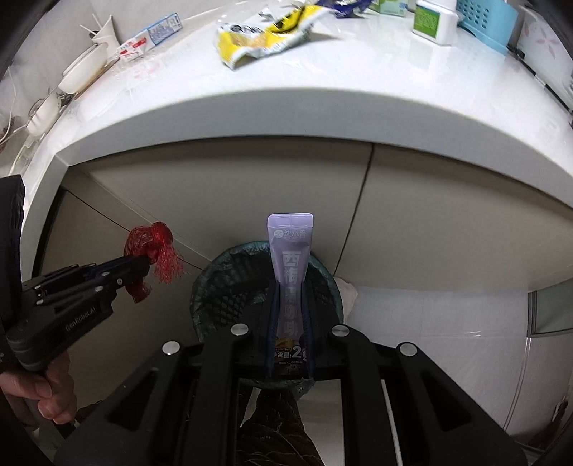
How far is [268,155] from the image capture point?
18.9cm

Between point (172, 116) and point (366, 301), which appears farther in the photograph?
point (366, 301)

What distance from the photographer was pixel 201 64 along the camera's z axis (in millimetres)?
134

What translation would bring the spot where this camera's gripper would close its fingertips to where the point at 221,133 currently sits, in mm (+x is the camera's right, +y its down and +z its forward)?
(-51, -108, 12)

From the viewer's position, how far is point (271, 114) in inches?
4.74

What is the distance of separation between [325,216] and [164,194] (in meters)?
0.244

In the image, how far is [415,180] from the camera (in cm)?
17.7

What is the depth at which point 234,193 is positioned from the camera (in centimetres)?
26.6

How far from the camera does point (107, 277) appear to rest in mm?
116

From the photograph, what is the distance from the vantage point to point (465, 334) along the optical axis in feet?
2.286

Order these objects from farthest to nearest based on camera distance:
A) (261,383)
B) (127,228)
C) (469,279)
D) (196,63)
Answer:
1. (469,279)
2. (127,228)
3. (261,383)
4. (196,63)

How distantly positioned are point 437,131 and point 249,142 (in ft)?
0.479

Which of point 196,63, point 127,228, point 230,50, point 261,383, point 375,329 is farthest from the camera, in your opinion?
point 375,329

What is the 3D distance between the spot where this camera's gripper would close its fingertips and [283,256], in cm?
2.4

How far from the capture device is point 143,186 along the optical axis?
0.279m

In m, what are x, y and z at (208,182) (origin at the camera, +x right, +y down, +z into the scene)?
(-0.101, -0.062, 0.249)

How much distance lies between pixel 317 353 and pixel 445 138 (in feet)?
0.454

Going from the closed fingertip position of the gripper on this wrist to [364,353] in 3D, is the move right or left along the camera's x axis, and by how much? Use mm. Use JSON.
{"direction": "right", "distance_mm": 23}

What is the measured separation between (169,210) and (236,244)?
17.6 cm

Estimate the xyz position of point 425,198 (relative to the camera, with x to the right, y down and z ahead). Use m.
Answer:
(0.139, -0.037, 0.197)

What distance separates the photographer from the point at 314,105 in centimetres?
11.0

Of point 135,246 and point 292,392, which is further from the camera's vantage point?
point 292,392

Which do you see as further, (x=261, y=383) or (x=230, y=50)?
(x=261, y=383)

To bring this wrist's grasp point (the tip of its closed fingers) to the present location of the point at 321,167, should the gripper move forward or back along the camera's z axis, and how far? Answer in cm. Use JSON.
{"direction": "forward", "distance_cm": 6.5}

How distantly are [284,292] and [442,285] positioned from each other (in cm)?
65.2

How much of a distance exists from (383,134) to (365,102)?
26mm

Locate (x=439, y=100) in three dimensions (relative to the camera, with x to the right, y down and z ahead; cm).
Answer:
(8.5, -7.7, 8.9)
